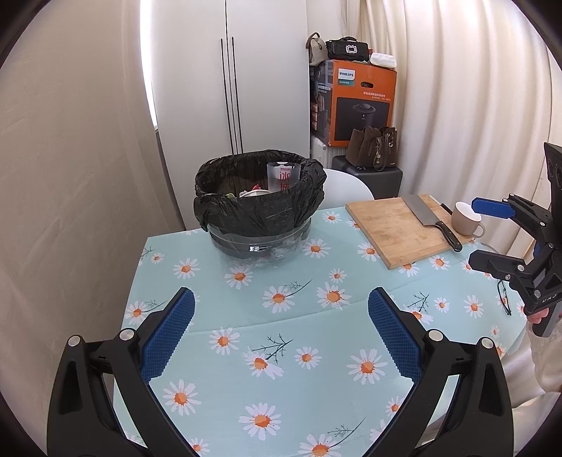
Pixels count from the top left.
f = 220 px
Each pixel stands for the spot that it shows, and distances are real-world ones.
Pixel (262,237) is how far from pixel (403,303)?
309 mm
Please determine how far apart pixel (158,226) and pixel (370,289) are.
1105 mm
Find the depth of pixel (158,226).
1078 mm
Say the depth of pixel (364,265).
453 mm
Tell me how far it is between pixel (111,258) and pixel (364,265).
802 mm
